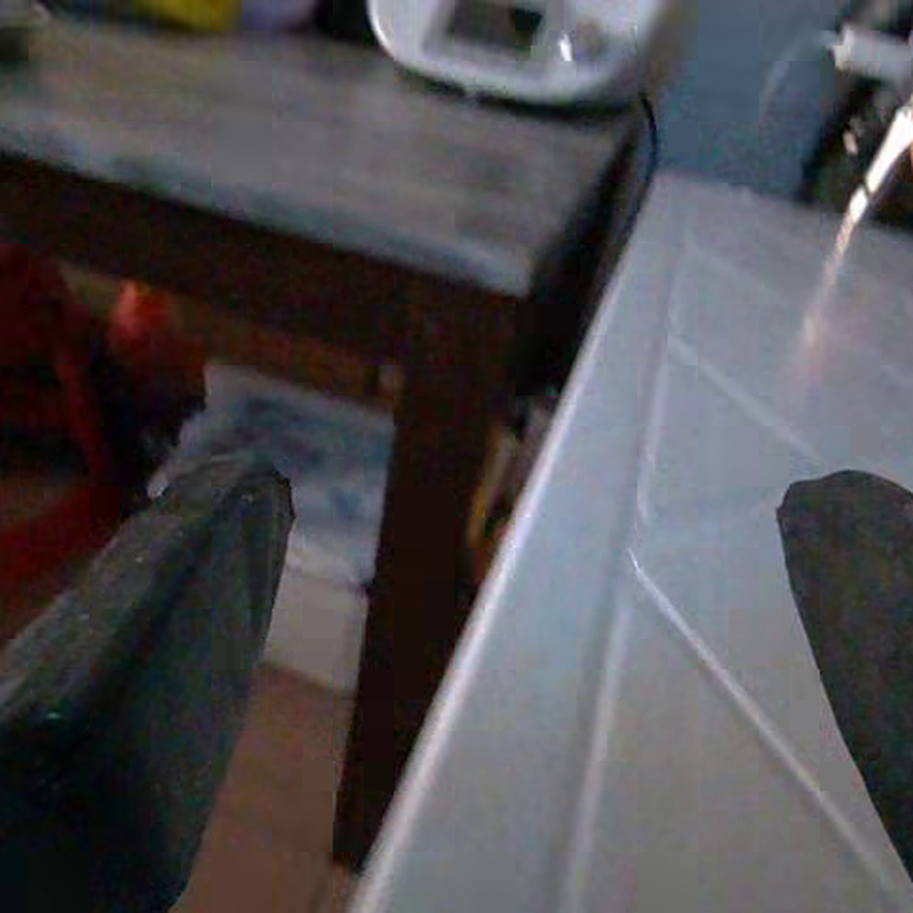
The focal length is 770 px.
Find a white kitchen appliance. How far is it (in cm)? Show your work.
Pixel: (541, 52)
Edges: (388, 52), (660, 52)
Span in pixels = 660 − 388 = 272 px
Actual span ≈ 25.4 cm
Distance = focal length × actual span / span in pixels = 770 × 25.4 / 272 = 71.9 cm
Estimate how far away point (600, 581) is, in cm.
19.7
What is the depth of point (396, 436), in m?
0.489
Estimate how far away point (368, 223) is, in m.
0.396
